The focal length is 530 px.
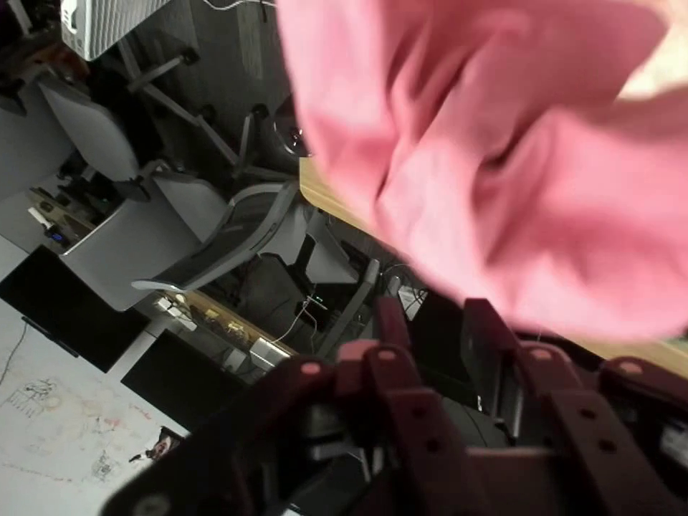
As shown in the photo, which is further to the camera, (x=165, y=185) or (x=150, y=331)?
(x=150, y=331)

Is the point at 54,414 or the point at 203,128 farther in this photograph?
the point at 54,414

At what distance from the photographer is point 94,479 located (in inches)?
121.99

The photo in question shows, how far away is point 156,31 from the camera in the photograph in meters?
2.52

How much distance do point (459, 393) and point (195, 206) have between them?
5.069ft

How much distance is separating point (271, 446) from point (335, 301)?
116.94 inches

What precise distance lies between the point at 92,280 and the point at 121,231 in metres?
0.27

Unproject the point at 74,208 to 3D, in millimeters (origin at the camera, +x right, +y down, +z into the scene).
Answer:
(-1533, -279, 2968)

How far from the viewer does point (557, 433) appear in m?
0.09

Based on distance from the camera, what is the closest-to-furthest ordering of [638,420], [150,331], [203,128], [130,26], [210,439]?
[210,439]
[638,420]
[130,26]
[203,128]
[150,331]

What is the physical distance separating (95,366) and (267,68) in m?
2.07

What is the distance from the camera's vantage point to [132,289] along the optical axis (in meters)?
2.58

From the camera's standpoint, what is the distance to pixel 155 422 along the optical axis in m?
3.25

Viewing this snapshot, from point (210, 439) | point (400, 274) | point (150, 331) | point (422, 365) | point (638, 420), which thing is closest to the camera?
point (210, 439)

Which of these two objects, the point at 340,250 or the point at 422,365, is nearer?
the point at 340,250

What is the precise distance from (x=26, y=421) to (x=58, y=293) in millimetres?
800

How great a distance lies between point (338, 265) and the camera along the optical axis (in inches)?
83.61

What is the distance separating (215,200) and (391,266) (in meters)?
1.12

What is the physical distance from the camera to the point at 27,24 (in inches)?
108.86

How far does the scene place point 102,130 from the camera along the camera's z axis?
2.34m

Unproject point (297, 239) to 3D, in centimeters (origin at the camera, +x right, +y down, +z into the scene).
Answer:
(-17.5, -7.0, 194.9)

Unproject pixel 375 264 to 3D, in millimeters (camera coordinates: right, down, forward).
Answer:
(182, 36, 3078)

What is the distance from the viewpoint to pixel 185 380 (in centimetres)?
311.2
